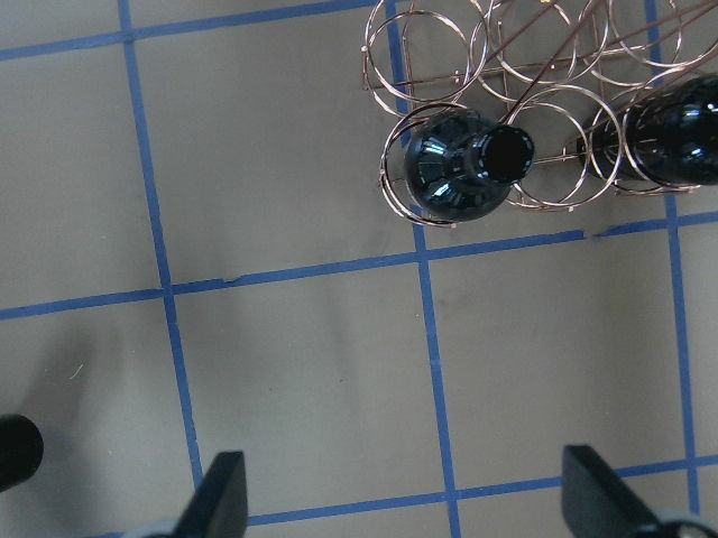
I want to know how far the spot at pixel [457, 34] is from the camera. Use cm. That's 47.5 cm.
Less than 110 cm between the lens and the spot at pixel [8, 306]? Yes
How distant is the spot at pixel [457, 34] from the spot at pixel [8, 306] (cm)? I get 49.7 cm.
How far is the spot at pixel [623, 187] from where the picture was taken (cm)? It's roughly 43.2 cm from the lens.
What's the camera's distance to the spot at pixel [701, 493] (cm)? 51.3 cm from the camera.
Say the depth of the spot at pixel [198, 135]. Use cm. 48.3 cm or so.
